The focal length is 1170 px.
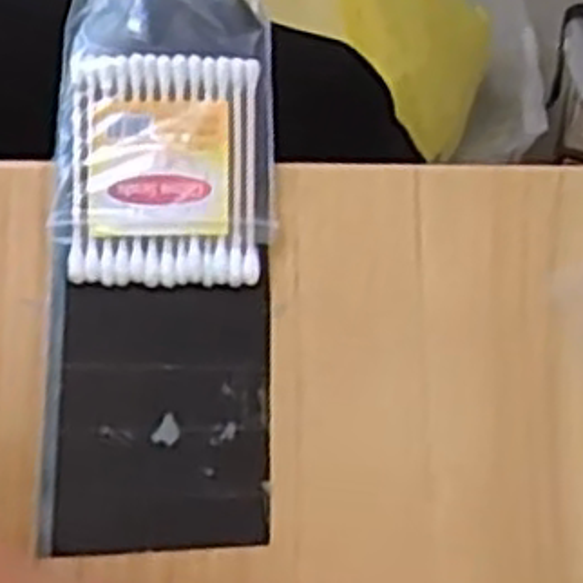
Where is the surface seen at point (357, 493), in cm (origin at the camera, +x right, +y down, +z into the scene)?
(1.8, 5.4, 31.5)

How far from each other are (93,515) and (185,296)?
0.216 ft

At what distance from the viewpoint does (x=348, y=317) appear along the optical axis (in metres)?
0.334

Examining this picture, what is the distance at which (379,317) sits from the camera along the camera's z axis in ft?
1.093

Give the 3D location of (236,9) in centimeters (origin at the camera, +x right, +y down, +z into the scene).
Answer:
(-1.7, -8.9, 36.7)

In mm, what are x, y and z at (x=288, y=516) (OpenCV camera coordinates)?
(-1, 60, 313)

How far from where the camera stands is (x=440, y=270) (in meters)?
0.336

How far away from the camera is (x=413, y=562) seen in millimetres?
309

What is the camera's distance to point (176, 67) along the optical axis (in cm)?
35.5

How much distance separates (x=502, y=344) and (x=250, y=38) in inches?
4.81

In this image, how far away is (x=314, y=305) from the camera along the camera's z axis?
0.336 m

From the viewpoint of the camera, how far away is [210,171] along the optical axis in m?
0.341

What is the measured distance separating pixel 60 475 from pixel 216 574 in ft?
0.161

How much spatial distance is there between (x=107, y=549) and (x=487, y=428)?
0.351 ft

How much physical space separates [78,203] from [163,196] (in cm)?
2.5

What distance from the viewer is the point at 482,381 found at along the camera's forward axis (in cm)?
32.7

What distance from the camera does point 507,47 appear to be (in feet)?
3.051

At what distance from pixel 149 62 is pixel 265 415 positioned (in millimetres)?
114
